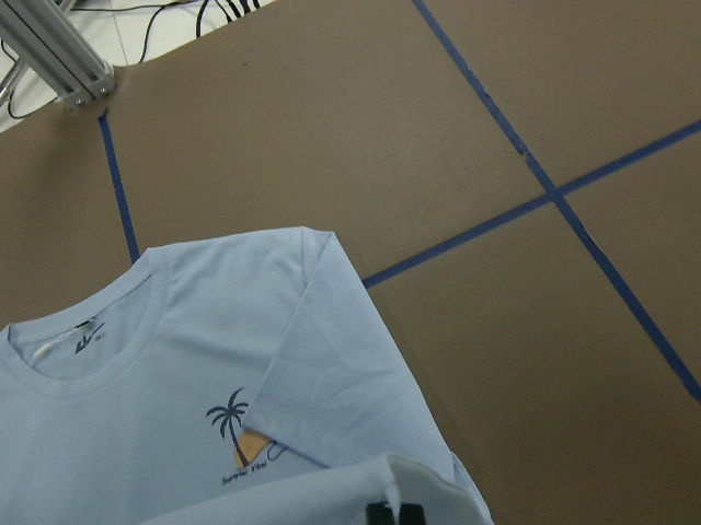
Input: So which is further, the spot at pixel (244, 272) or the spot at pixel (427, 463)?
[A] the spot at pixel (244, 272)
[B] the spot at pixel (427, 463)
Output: A
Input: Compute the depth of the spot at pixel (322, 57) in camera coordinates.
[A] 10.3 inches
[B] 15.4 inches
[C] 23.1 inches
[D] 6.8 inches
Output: C
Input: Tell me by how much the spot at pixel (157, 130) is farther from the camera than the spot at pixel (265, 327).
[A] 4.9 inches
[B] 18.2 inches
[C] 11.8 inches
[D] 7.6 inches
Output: A
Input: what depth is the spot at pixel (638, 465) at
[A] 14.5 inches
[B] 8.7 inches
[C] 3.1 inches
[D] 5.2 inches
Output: A
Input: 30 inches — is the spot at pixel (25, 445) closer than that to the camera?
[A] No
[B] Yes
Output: B
